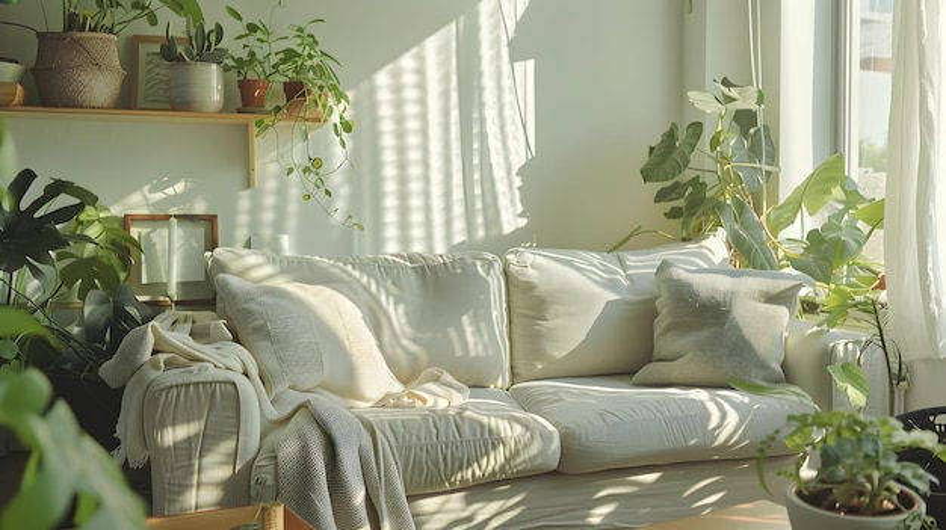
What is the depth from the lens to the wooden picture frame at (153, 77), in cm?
348.4
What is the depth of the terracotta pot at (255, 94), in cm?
352.7
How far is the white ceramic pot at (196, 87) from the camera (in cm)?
337.3
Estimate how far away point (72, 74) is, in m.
3.260
